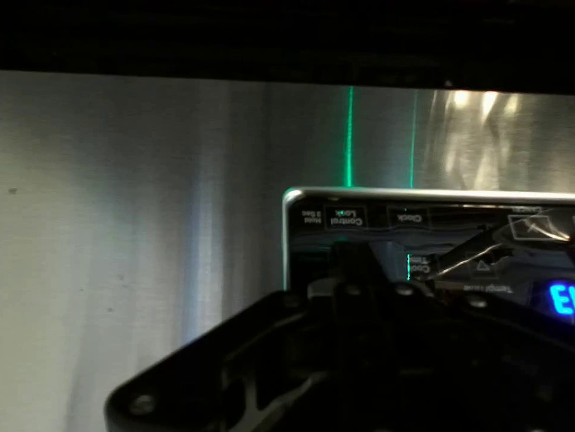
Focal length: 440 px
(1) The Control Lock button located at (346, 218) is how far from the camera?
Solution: Approximately 190 millimeters
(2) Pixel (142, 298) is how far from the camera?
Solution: Approximately 168 millimeters
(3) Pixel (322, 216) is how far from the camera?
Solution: Approximately 189 millimeters
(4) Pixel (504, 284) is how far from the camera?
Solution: Approximately 186 millimeters
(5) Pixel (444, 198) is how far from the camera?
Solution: Approximately 198 millimeters
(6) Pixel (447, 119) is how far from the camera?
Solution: Approximately 215 millimeters
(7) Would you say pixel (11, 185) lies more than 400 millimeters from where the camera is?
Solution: No
